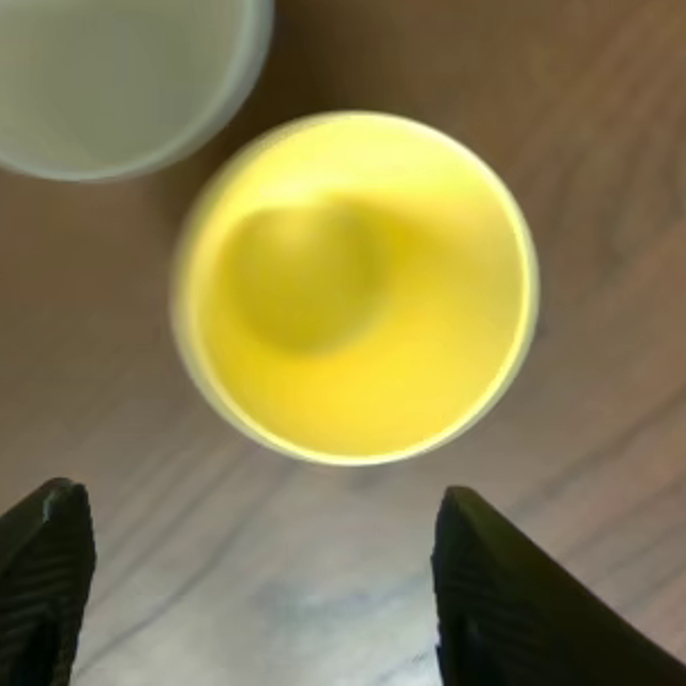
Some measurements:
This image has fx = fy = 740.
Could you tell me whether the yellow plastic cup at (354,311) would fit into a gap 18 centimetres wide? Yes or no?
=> Yes
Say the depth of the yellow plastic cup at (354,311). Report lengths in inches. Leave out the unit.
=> 9.4
